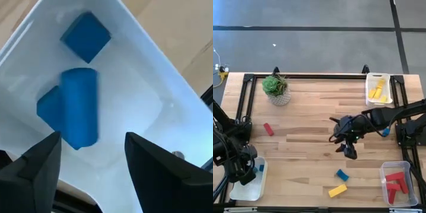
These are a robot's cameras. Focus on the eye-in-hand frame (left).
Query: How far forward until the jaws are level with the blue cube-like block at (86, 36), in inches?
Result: Close to 3.3 inches.
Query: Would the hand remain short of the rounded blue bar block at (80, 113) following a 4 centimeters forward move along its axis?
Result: yes
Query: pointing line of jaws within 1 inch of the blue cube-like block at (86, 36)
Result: no
